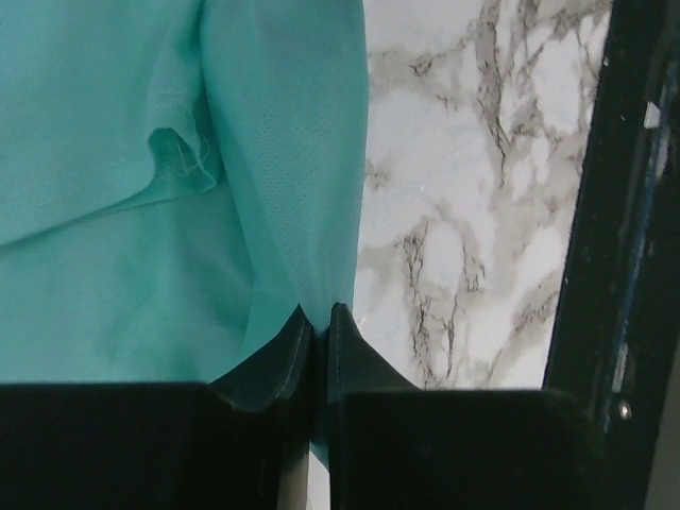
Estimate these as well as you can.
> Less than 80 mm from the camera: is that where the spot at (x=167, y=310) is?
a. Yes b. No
b
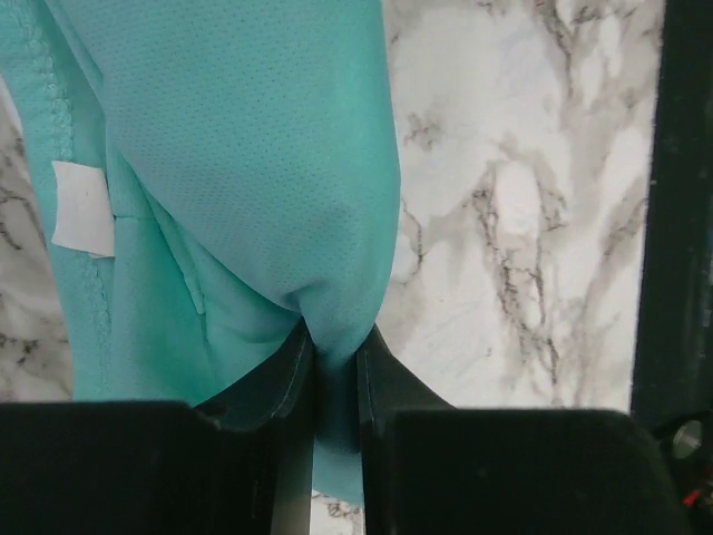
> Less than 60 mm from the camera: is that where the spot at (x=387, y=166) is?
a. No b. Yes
a
